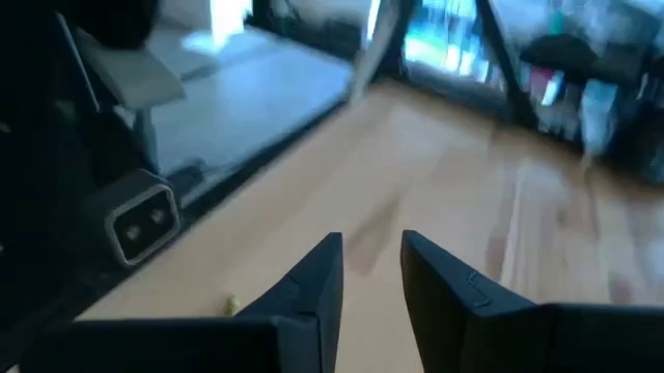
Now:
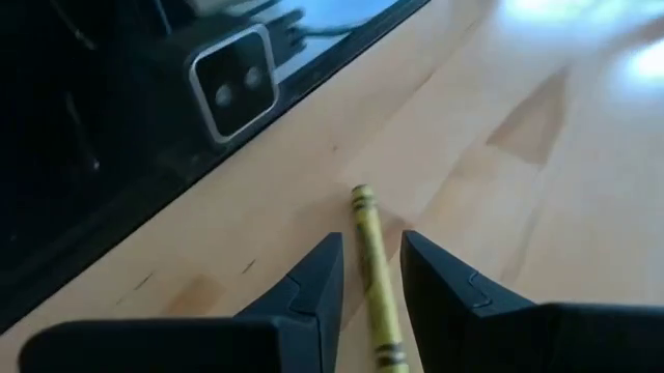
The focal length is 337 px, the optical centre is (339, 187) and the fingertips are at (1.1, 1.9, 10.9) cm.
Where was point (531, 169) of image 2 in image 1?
[362, 277]
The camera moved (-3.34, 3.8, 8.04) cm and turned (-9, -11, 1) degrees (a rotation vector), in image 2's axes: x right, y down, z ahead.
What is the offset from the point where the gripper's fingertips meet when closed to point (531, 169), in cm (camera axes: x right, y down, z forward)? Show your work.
Match in image 1: (362, 277)
Lens distortion: small
With the camera's turn undone = (362, 277) rotated by (9, 11, -1) degrees = (428, 223)
Parallax in x = 428 - 531 = -103 px
Pixels from centre = 428 - 339 = 89 px
Depth = (focal length * move right - pixels from centre * move ahead) / parallax = (337 * (-3.34) - 89 * 8.04) / (-103) = (-1125.58 - 715.56) / (-103) = -1841.14 / (-103) = 17.9 cm
Right of the camera = (x - centre x) * depth / focal length = (531 - 339) * 17.9 / 337 = 10.2 cm
Down from the camera = (y - centre y) * depth / focal length = (169 - 187) * 17.9 / 337 = -1.0 cm
Offset = (right, down, depth) - fingertips = (10.2, -1.0, 17.9) - (1.1, 1.9, 10.9) = (9.1, -2.9, 7.0) cm
Would closing now pinch that exact spot? no
